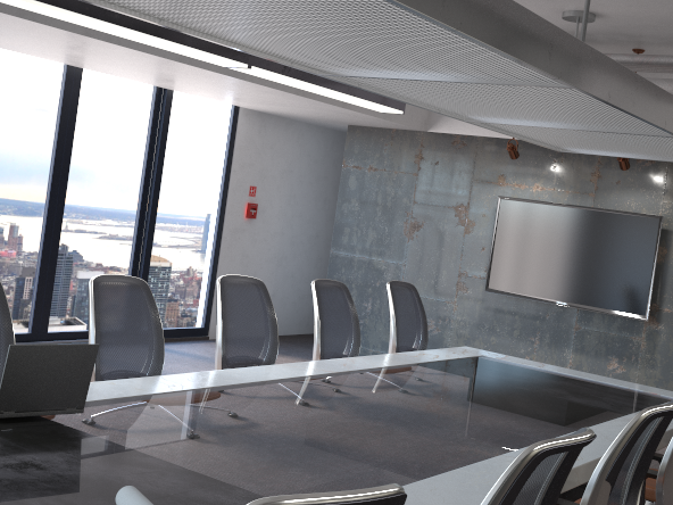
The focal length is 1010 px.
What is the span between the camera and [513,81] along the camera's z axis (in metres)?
4.37

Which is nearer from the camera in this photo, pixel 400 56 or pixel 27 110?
pixel 400 56

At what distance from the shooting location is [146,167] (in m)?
9.96

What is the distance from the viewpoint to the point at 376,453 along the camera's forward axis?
3.92 metres

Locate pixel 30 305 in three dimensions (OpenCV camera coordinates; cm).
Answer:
(-275, 47, 904)

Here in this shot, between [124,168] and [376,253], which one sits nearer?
[124,168]

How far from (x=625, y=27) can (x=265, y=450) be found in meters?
5.50

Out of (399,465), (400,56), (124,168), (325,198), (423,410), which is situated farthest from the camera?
(325,198)

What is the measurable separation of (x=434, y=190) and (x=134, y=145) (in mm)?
3104

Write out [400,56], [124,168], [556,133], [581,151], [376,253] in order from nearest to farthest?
[400,56], [556,133], [581,151], [124,168], [376,253]

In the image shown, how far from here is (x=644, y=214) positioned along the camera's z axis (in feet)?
30.1

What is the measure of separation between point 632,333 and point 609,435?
15.2 feet

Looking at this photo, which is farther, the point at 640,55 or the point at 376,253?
the point at 376,253

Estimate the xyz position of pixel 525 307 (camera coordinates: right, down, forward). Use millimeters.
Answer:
(1849, 536, 9901)

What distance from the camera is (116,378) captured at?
4.94 m

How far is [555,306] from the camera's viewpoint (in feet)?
32.0

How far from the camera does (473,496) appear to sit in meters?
3.49

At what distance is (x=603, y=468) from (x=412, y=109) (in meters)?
7.20

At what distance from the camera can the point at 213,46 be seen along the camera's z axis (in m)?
6.10

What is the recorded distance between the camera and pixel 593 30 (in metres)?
8.16

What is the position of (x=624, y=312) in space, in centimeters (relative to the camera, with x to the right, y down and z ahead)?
(262, 54, 924)

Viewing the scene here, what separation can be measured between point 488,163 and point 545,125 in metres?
4.18

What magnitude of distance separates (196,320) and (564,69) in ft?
24.1
